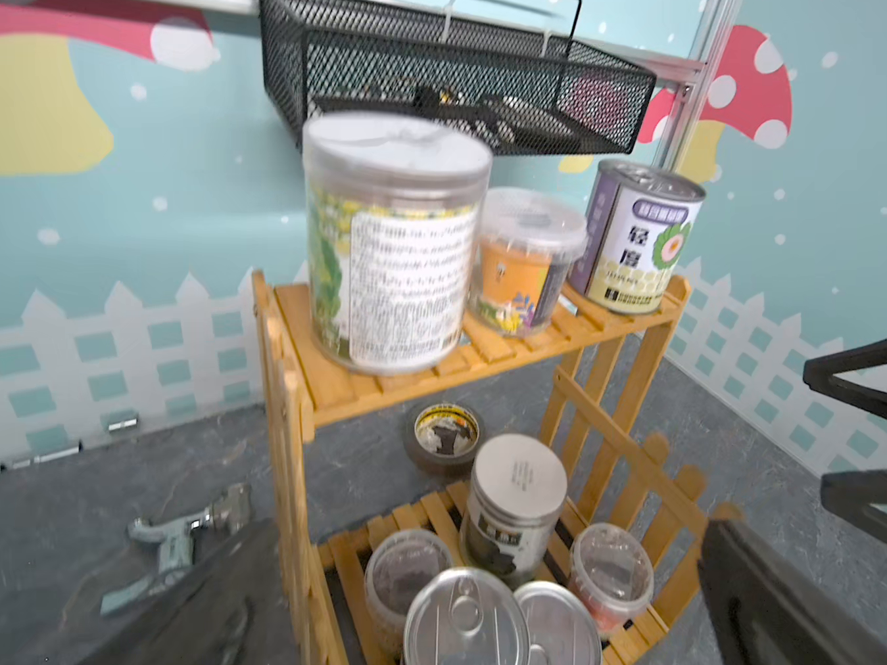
Which is closer to the end-of-arm tool, the white-lidded jar at (396, 171) or the silver tin at (467, 642)? -> white-lidded jar
